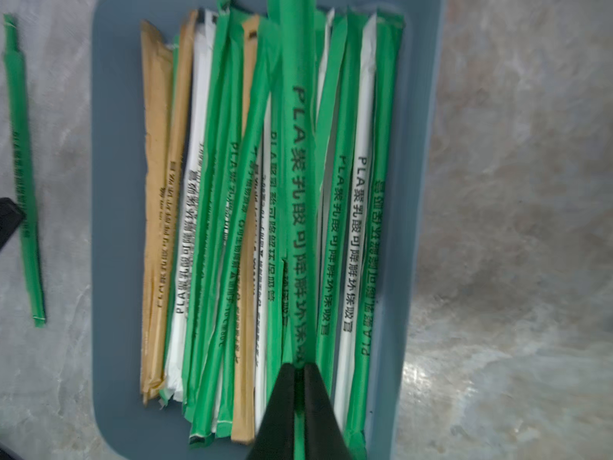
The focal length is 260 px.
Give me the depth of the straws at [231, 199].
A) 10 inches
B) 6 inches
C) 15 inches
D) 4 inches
B
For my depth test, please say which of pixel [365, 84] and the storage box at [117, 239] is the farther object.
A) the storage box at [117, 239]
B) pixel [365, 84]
A
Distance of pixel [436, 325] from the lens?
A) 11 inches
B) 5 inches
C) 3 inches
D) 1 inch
B
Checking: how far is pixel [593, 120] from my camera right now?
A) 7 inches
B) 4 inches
B
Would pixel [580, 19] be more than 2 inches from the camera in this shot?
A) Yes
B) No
A
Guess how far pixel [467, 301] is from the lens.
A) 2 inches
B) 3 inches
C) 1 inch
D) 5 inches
D
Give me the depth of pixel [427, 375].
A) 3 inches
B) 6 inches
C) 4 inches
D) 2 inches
B
